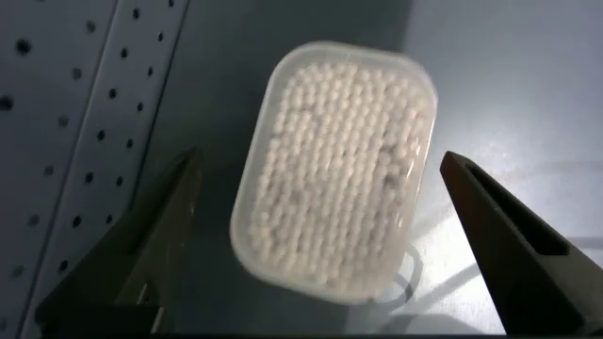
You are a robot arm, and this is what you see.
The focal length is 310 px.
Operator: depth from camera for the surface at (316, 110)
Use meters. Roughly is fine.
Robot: approx. 0.13 meters
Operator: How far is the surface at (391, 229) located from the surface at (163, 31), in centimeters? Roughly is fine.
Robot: approx. 21 centimeters
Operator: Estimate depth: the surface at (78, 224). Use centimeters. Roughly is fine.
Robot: approx. 20 centimeters
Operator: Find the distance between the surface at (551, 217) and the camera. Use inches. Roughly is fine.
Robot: approx. 8 inches
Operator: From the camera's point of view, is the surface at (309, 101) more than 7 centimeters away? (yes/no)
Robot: yes
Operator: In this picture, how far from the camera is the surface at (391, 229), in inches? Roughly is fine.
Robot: approx. 5 inches
